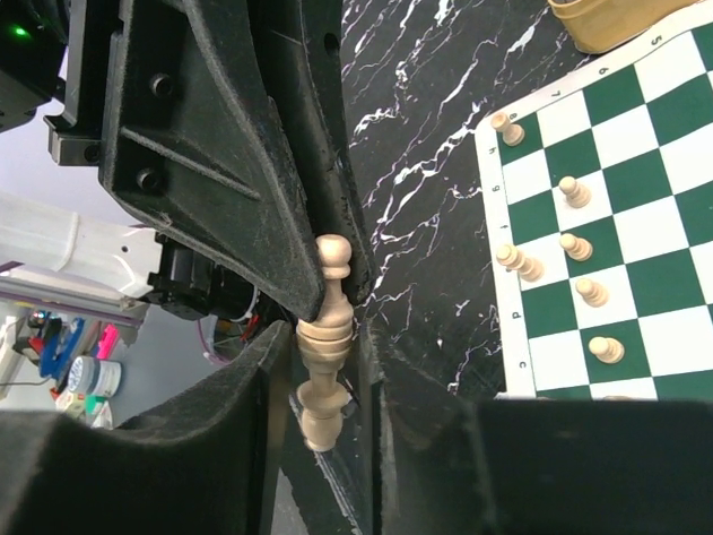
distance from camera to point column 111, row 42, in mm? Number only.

139

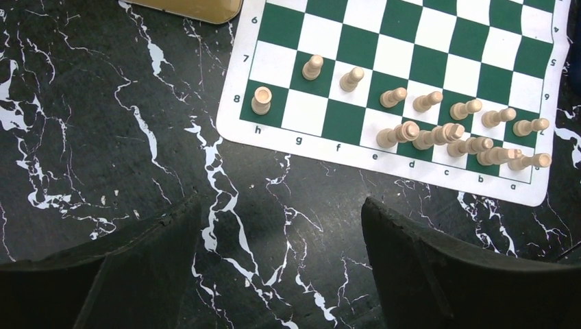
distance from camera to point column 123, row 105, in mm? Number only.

247

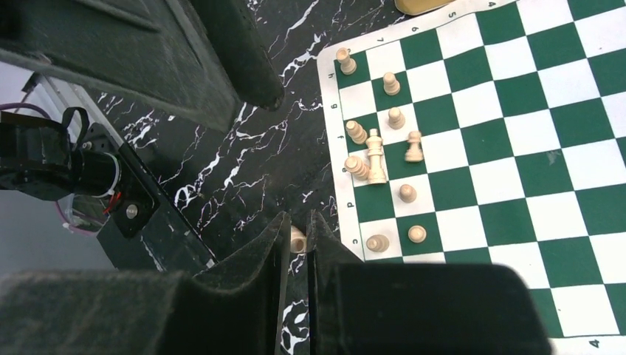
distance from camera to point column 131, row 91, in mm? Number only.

100

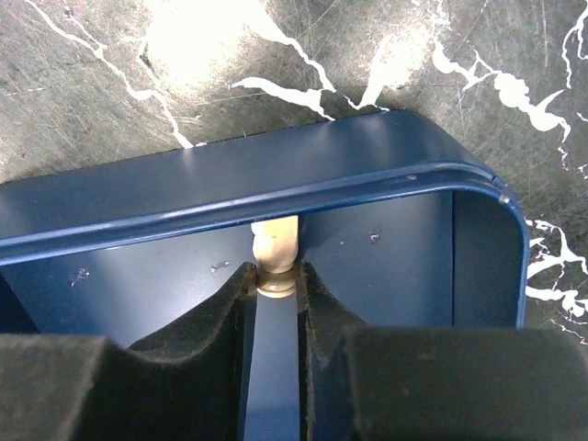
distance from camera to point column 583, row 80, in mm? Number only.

130

